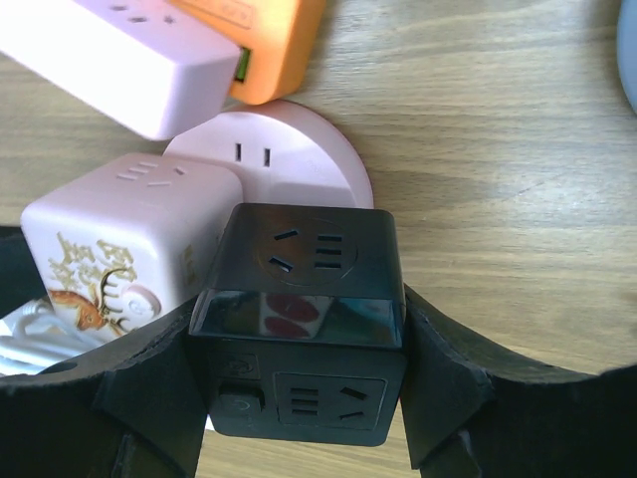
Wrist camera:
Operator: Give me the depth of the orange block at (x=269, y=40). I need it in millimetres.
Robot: 133 millimetres
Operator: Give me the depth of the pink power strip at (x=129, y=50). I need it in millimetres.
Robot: 102 millimetres
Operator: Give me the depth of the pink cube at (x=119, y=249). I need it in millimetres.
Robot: 116 millimetres
